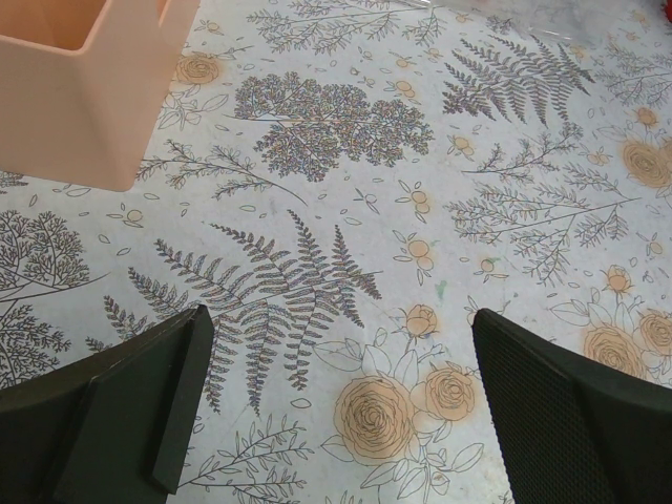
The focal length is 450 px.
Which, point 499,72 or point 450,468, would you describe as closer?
point 450,468

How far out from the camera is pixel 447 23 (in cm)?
37.0

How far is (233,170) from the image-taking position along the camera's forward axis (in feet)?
0.86

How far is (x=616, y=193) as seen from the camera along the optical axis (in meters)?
0.32

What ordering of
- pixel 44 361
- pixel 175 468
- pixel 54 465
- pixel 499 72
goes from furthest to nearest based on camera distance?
pixel 499 72 → pixel 44 361 → pixel 175 468 → pixel 54 465

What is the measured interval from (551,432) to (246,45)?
0.30 meters

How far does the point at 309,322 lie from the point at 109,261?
0.10 meters

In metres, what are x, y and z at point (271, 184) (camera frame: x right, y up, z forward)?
(-0.037, 0.039, 0.264)

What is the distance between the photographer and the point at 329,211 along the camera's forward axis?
263 mm

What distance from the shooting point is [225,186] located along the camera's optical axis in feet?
0.84

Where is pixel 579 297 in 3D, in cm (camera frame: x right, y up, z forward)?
(14.7, -2.8, 26.7)

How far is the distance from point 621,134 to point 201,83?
0.32 metres

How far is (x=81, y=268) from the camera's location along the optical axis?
220 mm

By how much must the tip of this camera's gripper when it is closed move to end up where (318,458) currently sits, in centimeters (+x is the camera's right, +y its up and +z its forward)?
(-0.9, -7.2, 5.1)

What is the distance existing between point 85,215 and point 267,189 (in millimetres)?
95

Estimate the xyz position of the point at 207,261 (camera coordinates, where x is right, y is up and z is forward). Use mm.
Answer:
(-66, -5, 234)

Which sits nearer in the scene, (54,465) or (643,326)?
(54,465)

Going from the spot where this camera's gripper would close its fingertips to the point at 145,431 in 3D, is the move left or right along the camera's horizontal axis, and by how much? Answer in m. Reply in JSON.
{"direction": "left", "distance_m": 0.044}

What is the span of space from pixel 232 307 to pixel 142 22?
145 mm

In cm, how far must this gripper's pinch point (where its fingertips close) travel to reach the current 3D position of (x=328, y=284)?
9.2

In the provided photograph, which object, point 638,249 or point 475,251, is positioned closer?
point 475,251

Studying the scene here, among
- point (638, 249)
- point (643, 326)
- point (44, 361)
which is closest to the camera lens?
point (44, 361)

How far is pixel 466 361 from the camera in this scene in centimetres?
23.5

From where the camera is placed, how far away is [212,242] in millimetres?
240

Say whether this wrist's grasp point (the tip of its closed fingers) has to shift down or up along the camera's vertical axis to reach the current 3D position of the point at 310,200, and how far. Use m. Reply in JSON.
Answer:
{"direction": "up", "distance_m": 0.051}

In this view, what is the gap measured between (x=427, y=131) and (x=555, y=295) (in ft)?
0.44

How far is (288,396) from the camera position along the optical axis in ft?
0.69
